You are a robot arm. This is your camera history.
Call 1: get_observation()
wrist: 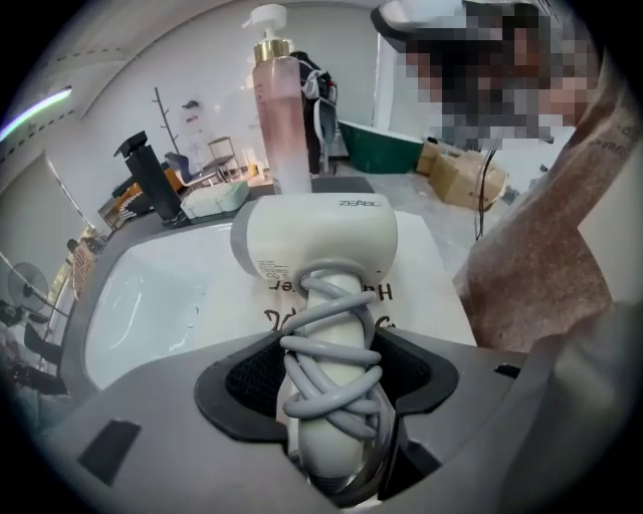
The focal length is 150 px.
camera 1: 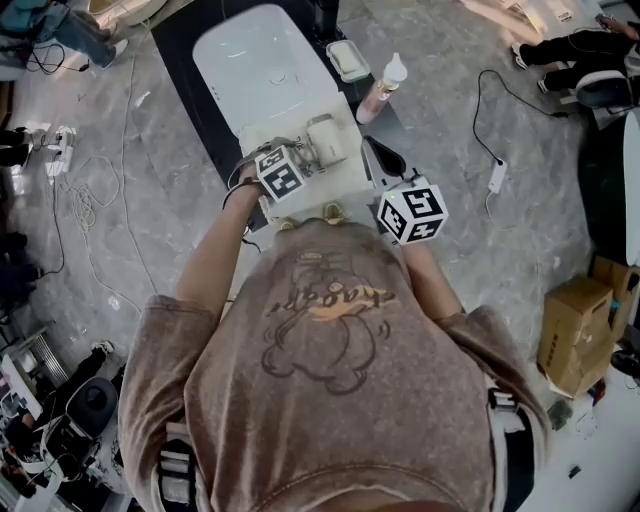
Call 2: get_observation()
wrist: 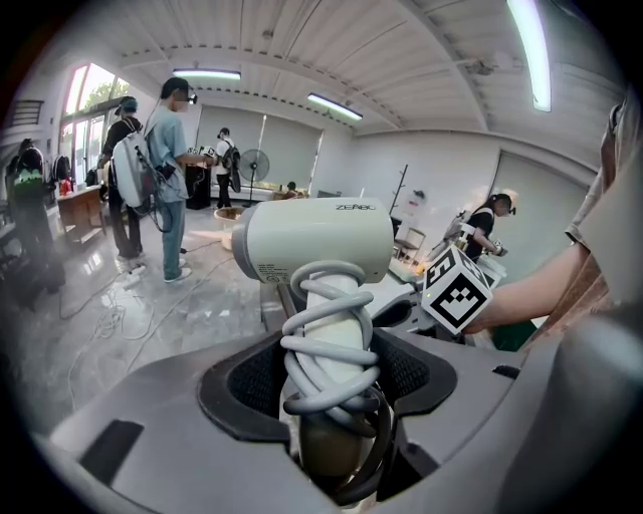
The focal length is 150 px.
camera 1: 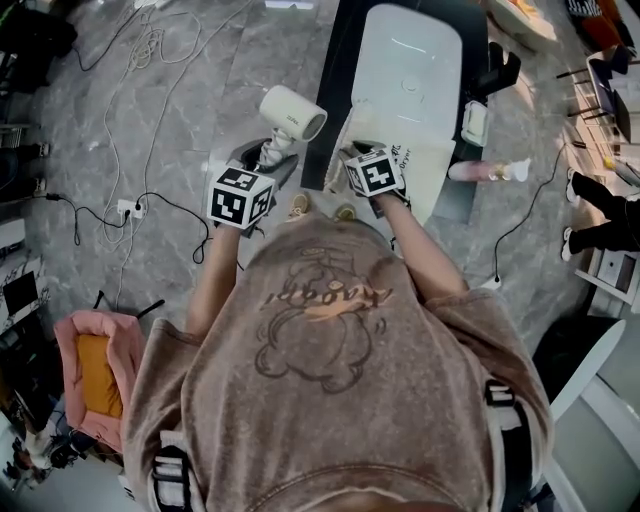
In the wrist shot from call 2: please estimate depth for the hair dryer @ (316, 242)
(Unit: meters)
0.106

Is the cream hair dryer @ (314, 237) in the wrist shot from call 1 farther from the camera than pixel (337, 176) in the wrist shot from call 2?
no

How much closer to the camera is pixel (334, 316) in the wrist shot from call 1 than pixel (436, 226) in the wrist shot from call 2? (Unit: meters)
2.405

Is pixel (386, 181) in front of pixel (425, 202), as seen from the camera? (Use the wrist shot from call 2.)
no

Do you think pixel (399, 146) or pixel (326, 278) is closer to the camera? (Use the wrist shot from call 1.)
pixel (326, 278)

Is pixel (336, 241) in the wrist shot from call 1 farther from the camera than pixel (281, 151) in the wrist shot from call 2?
no

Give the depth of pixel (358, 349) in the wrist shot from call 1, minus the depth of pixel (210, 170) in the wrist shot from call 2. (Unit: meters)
-2.549

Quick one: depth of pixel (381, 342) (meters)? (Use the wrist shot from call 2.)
0.093

